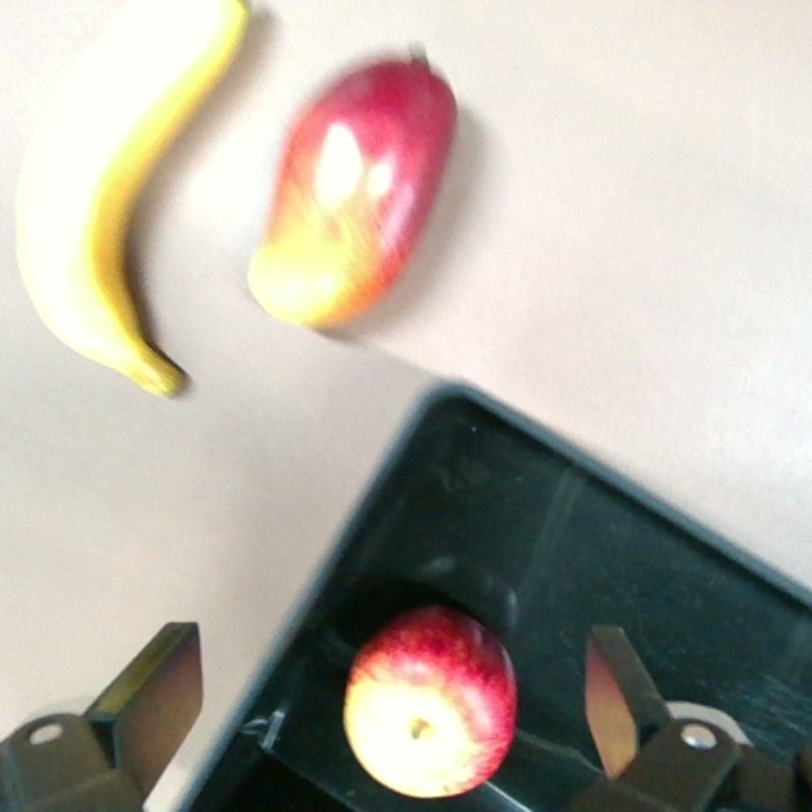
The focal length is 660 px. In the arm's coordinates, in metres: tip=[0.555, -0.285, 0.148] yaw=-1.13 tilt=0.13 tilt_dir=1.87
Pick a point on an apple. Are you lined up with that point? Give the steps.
Apple: at (432, 685)
Going straight down, the gripper lands at: (455, 518)
Offset right in the picture ≈ -0.005 m
Offset up in the picture ≈ -0.054 m
Picture right, in the arm's axes = (cos(yaw), sin(yaw)) = (cos(-1.13), sin(-1.13)) = (0.427, -0.904)
Picture up, in the arm's axes = (-sin(yaw), cos(yaw)) = (0.904, 0.427)
Move = offset right × picture right + offset up × picture up = -0.005 × (0.427, -0.904) + (-0.054) × (0.904, 0.427) = (-0.051, -0.019) m
Target = tip + move = (0.555, -0.285) + (-0.051, -0.019) = (0.504, -0.304) m
Distance to move = √((-0.051)² + (-0.019)²) = 0.054 m
Lined up (within 0.02 m)? 0.054 ≥ 0.02, so no
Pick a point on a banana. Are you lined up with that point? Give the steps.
Banana: at (142, 80)
Going straight down, the gripper lands at: (455, 518)
Offset right in the picture ≈ -0.130 m
Offset up in the picture ≈ 0.202 m
Picture right, in the arm's axes = (cos(yaw), sin(yaw)) = (cos(-1.13), sin(-1.13)) = (0.427, -0.904)
Picture up, in the arm's axes = (-sin(yaw), cos(yaw)) = (0.904, 0.427)
Move = offset right × picture right + offset up × picture up = -0.130 × (0.427, -0.904) + 0.202 × (0.904, 0.427) = (0.127, 0.204) m
Target = tip + move = (0.555, -0.285) + (0.127, 0.204) = (0.682, -0.081) m
Distance to move = √(0.127² + 0.204²) = 0.240 m
Lined up (within 0.02 m)? 0.240 ≥ 0.02, so no
